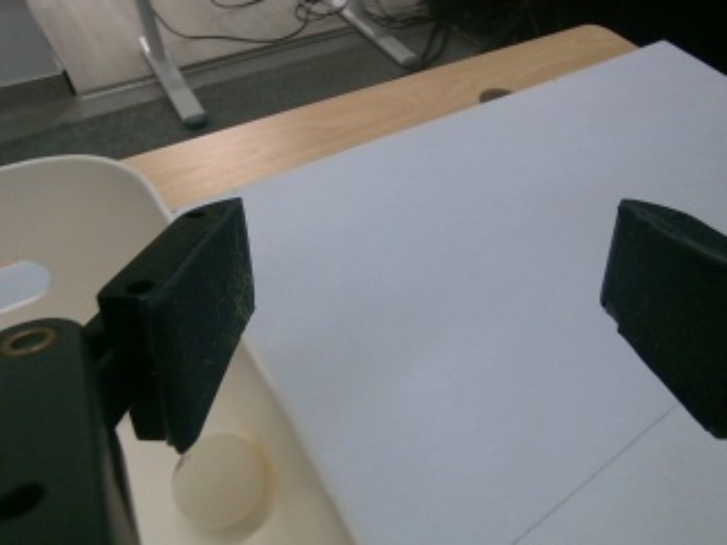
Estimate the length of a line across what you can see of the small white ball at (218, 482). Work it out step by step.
Actual size: about 4.2 cm
Edges: (173, 482), (266, 482)
Apparent size = 266 - 173 = 93 px
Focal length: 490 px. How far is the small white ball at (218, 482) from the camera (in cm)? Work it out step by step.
Distance from the camera = focal length * actual size / apparent size = 490 * 4.2 / 93 = 22.1 cm
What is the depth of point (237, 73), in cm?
174.3
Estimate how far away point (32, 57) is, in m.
1.478
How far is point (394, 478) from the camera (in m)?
0.255
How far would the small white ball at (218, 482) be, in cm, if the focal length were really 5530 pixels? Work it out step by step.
Distance from the camera = focal length * actual size / apparent size = 5530 * 4.2 / 93 = 249.7 cm
